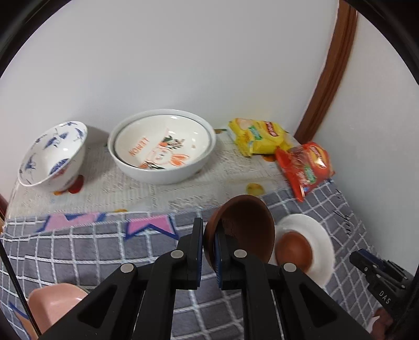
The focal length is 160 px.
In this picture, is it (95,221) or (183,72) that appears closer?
(95,221)

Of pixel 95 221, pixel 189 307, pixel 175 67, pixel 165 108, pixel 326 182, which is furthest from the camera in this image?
pixel 326 182

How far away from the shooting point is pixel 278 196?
29.8cm

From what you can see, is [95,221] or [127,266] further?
[95,221]

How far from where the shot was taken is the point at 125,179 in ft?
0.907

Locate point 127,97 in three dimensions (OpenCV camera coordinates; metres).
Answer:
(-0.171, -0.183, 0.285)

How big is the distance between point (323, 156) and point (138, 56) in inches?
19.09

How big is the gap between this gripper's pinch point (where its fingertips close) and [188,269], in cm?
6.0

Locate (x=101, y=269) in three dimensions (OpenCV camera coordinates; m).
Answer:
(-0.149, 0.123, 0.165)

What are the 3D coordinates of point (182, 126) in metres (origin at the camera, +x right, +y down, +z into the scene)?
(-0.054, -0.122, 0.339)

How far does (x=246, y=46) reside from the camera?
271 mm

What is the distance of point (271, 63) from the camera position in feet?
1.055

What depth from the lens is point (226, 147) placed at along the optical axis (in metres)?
0.383

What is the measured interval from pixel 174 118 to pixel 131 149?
0.118m

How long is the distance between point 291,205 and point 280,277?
262 mm

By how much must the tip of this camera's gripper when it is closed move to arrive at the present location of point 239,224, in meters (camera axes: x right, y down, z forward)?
(0.030, 0.005, 0.011)

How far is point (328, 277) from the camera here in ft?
0.488

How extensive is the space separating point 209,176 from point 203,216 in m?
0.092

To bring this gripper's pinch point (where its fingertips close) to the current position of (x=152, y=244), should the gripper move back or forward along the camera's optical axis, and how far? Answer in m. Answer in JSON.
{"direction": "forward", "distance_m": 0.078}

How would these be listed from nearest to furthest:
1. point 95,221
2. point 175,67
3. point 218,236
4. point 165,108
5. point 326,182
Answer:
point 218,236 < point 95,221 < point 175,67 < point 165,108 < point 326,182

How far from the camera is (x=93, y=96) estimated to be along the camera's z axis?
0.245m

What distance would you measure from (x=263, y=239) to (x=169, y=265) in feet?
0.315

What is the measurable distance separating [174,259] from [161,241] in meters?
0.156

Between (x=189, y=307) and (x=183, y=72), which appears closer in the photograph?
(x=189, y=307)

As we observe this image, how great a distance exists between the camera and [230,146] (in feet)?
1.271

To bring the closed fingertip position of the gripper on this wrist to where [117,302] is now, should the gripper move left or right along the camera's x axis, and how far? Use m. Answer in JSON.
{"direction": "left", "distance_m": 0.035}

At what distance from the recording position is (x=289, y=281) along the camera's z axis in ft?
0.180
